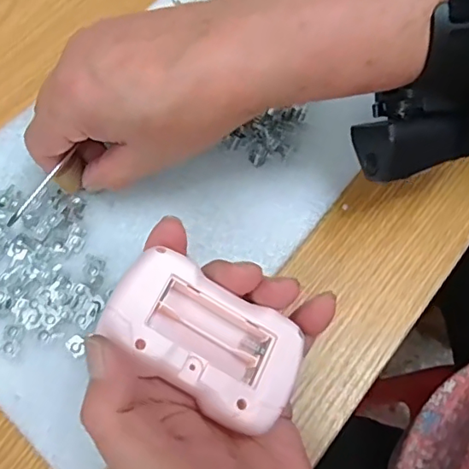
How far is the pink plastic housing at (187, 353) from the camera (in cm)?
22.7
